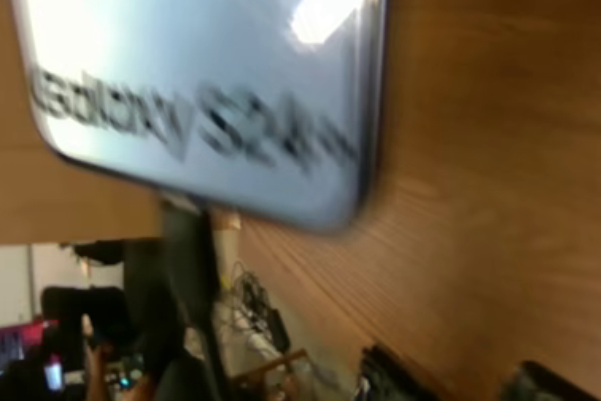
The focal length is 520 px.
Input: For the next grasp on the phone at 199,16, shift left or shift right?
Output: left
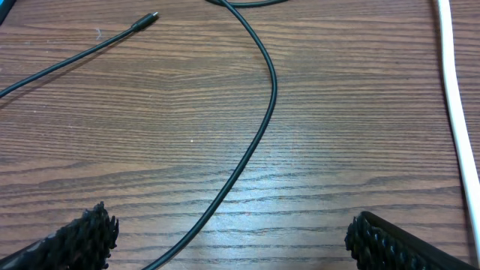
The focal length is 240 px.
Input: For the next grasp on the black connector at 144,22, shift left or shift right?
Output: left
